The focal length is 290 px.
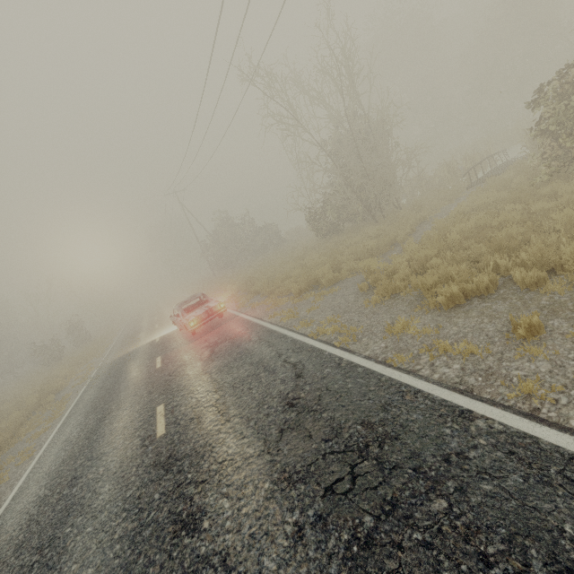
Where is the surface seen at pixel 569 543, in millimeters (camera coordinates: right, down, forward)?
(1914, 1743, 1947)

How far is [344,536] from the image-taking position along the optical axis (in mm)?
2564

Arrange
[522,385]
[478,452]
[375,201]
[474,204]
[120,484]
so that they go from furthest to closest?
[375,201] → [474,204] → [120,484] → [522,385] → [478,452]

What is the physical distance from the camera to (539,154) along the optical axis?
10711 millimetres

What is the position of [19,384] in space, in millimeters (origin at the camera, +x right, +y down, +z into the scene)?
(-23131, 8408, 24797)

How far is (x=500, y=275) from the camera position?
6.07m

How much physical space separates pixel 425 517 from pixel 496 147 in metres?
33.3

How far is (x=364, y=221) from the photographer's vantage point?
786 inches

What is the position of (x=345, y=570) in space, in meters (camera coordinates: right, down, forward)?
(0.48, 2.30, 2.33)

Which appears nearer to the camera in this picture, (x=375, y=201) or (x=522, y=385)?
(x=522, y=385)

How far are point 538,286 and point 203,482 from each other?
6.27m

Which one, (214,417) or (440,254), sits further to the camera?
(440,254)

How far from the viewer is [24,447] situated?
30.4 ft

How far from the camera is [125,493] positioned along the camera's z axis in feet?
14.8

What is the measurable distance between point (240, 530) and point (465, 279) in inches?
230

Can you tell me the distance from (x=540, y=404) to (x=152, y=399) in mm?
7965

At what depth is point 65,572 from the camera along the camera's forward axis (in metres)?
3.63

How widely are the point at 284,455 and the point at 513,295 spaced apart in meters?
4.76

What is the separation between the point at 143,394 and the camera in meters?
8.37

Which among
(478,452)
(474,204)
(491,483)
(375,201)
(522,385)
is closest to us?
(491,483)

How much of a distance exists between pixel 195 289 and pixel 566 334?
3499 centimetres

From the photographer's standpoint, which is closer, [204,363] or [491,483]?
[491,483]

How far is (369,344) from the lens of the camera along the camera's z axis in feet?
18.9
